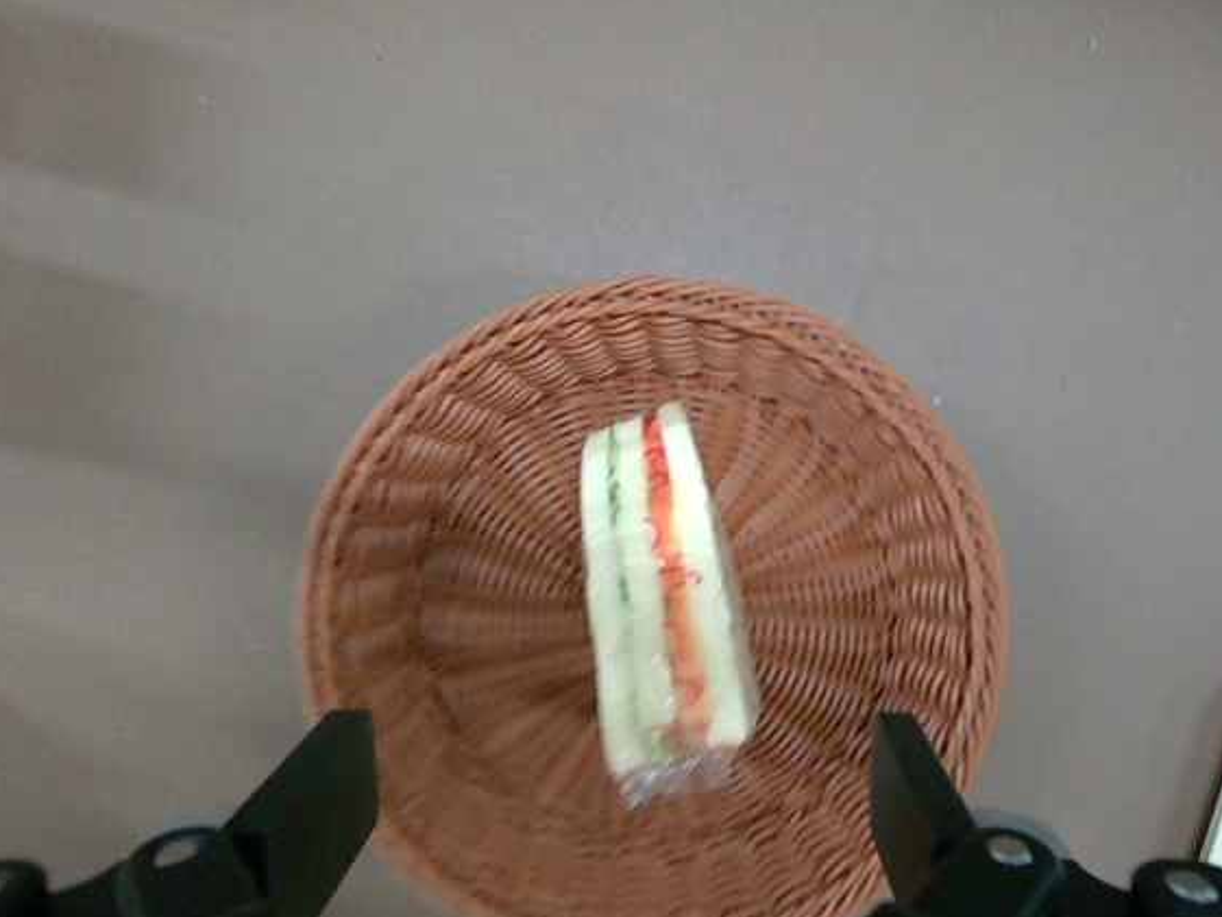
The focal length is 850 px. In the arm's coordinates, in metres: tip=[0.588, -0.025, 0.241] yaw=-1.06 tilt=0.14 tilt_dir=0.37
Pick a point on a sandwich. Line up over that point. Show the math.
Sandwich: pixel (656, 587)
Spot straight below the gripper: (648, 591)
Gap right in the image ~ 0.003 m
Gap up in the image ~ 0.001 m
Image right, in the arm's axes = (cos(yaw), sin(yaw)) = (cos(-1.06), sin(-1.06)) = (0.489, -0.872)
Image up, in the arm's axes = (-sin(yaw), cos(yaw)) = (0.872, 0.489)
Move = gap right * image right + gap up * image up = 0.003 * (0.489, -0.872) + 0.001 * (0.872, 0.489) = (0.002, -0.002) m
Goal = tip + move = (0.588, -0.025) + (0.002, -0.002) = (0.590, -0.027) m
Length of the move = sqrt(0.002**2 + (-0.002)**2) = 0.003 m
Lined up before moving (within 0.02 m)? 0.003 < 0.02, so yes
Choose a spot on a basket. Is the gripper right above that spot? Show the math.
Basket: pixel (425, 554)
Spot straight below the gripper: (648, 591)
Gap right in the image ~ -0.103 m
Gap up in the image ~ 0.002 m
Image right, in the arm's axes = (cos(yaw), sin(yaw)) = (cos(-1.06), sin(-1.06)) = (0.489, -0.872)
Image up, in the arm's axes = (-sin(yaw), cos(yaw)) = (0.872, 0.489)
Move = gap right * image right + gap up * image up = -0.103 * (0.489, -0.872) + 0.002 * (0.872, 0.489) = (-0.049, 0.091) m
Goal = tip + move = (0.588, -0.025) + (-0.049, 0.091) = (0.539, 0.066) m
Length of the move = sqrt((-0.049)**2 + 0.091**2) = 0.103 m
Lined up (within 0.02 m)? 0.103 >= 0.02, so no
